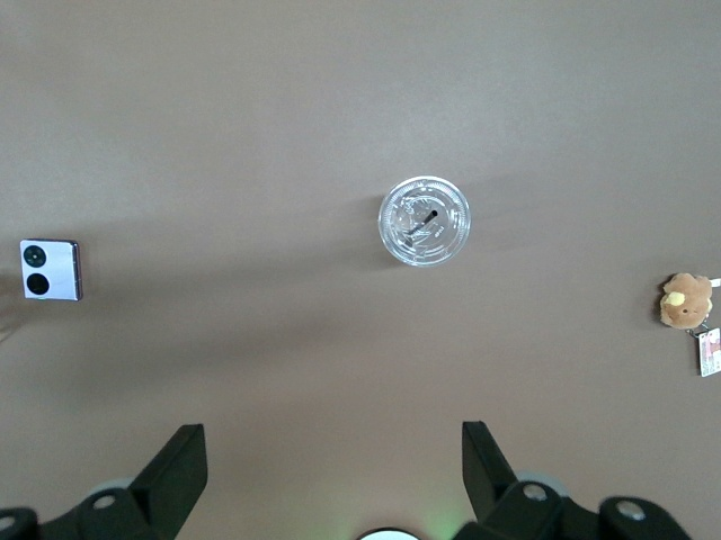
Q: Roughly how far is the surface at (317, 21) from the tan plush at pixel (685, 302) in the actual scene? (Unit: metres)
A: Around 0.629 m.
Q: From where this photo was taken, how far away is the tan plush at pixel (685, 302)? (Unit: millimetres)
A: Around 604 mm.
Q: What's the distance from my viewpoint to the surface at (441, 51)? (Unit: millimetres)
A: Around 561 mm.
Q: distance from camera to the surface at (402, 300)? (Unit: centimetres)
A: Around 63.0 cm.
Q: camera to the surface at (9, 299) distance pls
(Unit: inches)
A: Around 25.0 in.
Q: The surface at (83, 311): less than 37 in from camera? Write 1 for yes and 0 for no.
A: 1
